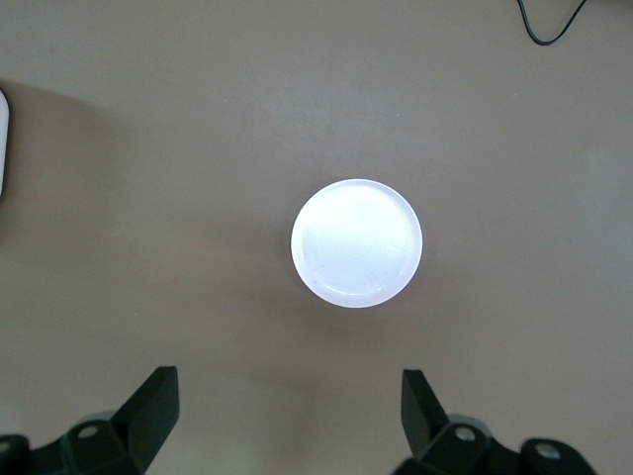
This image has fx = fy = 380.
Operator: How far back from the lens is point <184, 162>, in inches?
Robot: 21.7 inches from the camera.
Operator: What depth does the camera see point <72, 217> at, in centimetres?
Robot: I'd estimate 56.8 centimetres.
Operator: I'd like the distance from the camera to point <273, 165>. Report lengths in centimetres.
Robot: It's 54.8 centimetres away.
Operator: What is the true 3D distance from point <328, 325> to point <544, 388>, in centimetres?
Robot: They're about 35.2 centimetres apart.
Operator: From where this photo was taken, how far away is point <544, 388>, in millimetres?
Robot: 592 millimetres from the camera.
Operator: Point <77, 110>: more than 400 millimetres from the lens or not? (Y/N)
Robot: Y
